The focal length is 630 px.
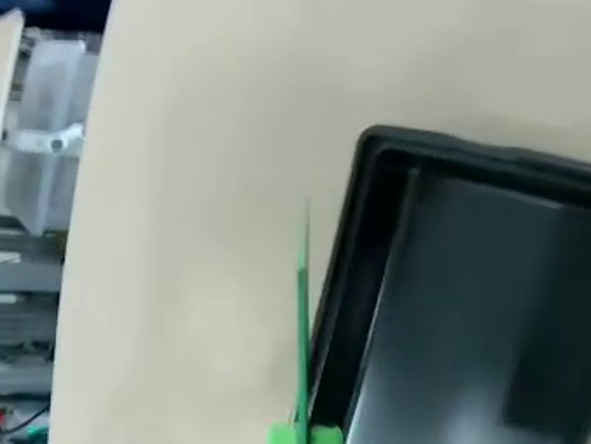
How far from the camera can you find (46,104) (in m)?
1.594

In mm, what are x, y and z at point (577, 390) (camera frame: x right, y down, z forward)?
(110, 63, 218)

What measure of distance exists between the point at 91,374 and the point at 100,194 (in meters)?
0.159

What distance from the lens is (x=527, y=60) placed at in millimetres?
253

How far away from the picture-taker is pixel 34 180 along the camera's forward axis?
5.171 ft

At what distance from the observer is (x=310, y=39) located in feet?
1.165

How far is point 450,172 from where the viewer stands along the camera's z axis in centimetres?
27.0

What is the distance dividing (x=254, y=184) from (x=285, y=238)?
45mm

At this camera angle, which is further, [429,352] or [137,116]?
[137,116]

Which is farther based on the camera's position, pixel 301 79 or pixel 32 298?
pixel 32 298

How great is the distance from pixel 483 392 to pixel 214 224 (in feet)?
0.704

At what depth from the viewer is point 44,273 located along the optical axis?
4.999ft

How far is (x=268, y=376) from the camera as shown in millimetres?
350

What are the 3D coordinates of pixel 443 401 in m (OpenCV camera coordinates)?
(0.066, 0.079, 0.264)

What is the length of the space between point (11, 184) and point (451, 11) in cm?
157.5

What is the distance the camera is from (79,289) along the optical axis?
1.799ft

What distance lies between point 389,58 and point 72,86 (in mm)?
1448

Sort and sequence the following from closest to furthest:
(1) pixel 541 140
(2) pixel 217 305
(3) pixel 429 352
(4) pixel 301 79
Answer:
(1) pixel 541 140 → (3) pixel 429 352 → (4) pixel 301 79 → (2) pixel 217 305

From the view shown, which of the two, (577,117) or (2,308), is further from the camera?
(2,308)

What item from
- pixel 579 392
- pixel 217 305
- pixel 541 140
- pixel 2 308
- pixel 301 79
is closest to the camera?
pixel 579 392

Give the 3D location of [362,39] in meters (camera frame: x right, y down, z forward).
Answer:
(0.036, -0.098, 0.325)

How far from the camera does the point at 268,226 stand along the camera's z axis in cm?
36.4

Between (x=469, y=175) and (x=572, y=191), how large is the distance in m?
0.056
